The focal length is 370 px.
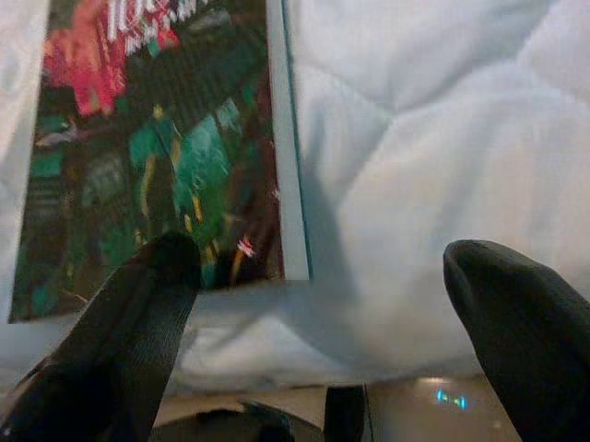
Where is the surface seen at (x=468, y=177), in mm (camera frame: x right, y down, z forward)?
(51, -13, 108)

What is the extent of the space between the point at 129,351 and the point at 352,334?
8.5 centimetres

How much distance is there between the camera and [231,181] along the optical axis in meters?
0.123

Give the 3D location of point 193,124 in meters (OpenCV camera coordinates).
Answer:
(-0.038, -0.035, 0.135)

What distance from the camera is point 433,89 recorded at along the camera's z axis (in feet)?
0.364

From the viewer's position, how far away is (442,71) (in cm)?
11.0

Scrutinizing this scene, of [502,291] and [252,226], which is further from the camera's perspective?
[252,226]

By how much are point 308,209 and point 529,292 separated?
0.070 metres

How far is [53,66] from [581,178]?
0.230 meters

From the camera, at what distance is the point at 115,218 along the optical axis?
0.144 m

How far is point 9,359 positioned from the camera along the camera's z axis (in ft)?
0.640

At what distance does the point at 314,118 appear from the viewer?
0.404 feet

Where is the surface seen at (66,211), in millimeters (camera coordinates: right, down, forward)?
(-99, -4, 159)

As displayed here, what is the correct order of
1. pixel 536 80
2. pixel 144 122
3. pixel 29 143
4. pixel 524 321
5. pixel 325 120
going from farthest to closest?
pixel 29 143, pixel 144 122, pixel 325 120, pixel 536 80, pixel 524 321

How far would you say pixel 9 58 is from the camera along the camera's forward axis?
0.208 m

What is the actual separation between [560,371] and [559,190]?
0.057m

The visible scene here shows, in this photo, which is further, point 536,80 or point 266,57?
point 266,57

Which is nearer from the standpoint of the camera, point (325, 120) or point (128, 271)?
point (128, 271)

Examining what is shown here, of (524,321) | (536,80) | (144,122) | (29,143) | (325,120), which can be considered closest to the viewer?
(524,321)

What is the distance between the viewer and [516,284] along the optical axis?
7.1cm

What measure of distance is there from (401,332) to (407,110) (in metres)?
0.072

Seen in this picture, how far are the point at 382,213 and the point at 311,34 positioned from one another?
2.63 inches

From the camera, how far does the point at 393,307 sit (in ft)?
0.396
